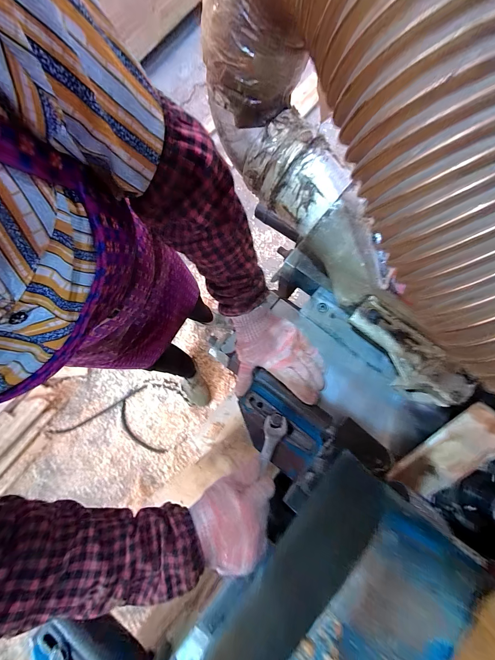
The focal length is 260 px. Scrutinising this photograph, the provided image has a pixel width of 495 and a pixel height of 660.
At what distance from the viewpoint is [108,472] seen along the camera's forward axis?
1.165 m

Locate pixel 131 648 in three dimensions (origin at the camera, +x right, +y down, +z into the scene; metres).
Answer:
(-0.155, 0.432, 0.362)

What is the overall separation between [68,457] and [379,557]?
1.396m

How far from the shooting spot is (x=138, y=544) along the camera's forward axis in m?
0.280

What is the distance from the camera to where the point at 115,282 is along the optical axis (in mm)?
250

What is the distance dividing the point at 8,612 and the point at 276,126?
0.563 metres

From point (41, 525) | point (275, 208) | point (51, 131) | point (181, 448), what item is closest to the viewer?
point (51, 131)

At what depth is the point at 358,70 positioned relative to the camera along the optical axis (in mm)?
153

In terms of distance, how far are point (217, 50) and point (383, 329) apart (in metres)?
0.385

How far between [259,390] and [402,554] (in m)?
0.247

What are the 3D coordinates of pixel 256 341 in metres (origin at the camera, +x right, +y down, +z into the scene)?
(0.016, 0.017, 0.387)

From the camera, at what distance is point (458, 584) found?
7.31 inches

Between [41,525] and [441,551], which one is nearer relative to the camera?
[441,551]

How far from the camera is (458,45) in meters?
0.125

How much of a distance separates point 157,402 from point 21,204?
1185mm

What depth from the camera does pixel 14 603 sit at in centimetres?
23.5

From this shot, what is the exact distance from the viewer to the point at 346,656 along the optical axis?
0.180 meters

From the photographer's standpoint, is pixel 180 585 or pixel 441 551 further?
pixel 180 585

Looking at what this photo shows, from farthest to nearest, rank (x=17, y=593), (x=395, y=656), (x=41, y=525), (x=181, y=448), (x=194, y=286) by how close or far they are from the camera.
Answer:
(x=181, y=448) → (x=194, y=286) → (x=41, y=525) → (x=17, y=593) → (x=395, y=656)

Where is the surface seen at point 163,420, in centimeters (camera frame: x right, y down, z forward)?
(-37.8, 41.3, 121.0)

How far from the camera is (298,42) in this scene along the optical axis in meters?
0.252

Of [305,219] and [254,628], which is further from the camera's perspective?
[305,219]

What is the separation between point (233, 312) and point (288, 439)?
0.210 metres
